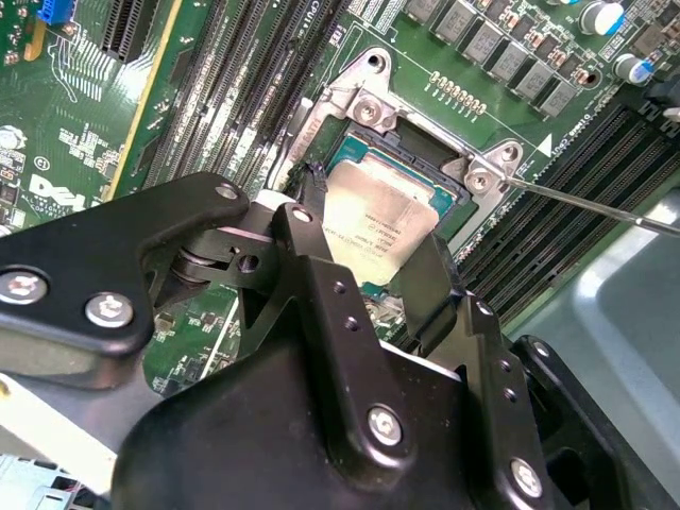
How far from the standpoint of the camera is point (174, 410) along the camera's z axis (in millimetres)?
60

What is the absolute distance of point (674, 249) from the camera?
0.500 ft

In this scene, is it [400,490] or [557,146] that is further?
[557,146]

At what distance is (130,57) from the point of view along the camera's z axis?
0.399 feet

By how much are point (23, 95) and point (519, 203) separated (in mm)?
174

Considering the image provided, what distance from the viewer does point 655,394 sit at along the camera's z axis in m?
0.135

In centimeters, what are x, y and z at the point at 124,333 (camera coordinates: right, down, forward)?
(-3.2, 1.2, 6.3)

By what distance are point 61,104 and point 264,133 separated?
6.7cm

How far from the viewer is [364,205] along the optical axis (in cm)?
14.8

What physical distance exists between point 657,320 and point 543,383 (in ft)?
0.230

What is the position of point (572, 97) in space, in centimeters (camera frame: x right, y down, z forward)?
(7.6, -5.1, 13.6)

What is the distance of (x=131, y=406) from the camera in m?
0.063

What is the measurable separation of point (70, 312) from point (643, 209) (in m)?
0.187

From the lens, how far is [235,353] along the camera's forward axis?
202 millimetres

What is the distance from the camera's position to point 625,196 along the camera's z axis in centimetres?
15.5

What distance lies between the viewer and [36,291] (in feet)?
0.201

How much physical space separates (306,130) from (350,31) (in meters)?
0.033

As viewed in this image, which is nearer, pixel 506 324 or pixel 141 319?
pixel 141 319

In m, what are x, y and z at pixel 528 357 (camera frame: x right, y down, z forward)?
(0.052, 0.029, 0.115)

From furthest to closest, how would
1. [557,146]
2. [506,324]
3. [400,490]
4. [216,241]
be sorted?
[506,324] → [557,146] → [216,241] → [400,490]

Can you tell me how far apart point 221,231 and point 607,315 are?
149mm

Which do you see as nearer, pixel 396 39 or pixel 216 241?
pixel 216 241

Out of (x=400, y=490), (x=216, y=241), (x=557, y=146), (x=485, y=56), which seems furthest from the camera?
(x=557, y=146)
